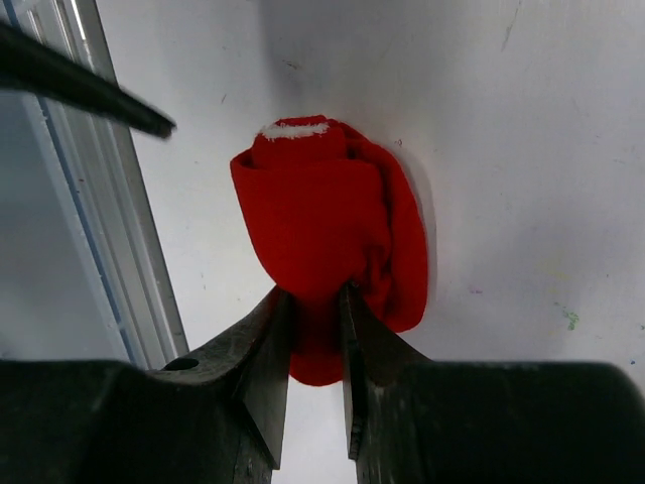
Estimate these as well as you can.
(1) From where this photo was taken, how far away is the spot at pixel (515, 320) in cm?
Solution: 13.5
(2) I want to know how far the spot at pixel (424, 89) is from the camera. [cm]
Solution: 12.3
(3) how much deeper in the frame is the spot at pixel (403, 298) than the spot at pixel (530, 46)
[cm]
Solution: 4.0
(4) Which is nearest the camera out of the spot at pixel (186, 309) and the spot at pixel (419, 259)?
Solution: spot at pixel (419, 259)
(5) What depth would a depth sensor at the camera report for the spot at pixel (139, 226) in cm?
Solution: 24.5
